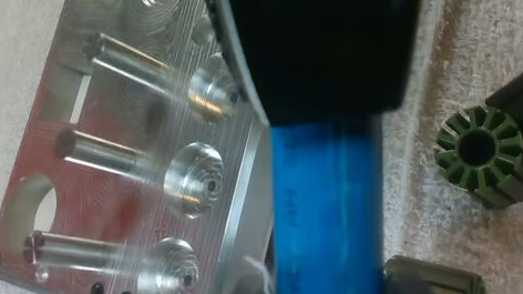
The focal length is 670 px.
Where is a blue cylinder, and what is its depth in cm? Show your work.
Location: (328, 226)
Endpoints: (275, 244), (381, 244)
Span in the image = 381 - 275 = 106 px
True span ≈ 1.3 cm
Depth = focal length * true span / span in the image = 670 * 1.3 / 106 = 8.2 cm
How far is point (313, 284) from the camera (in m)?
0.082
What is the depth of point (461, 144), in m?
0.299
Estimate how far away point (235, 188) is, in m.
0.334
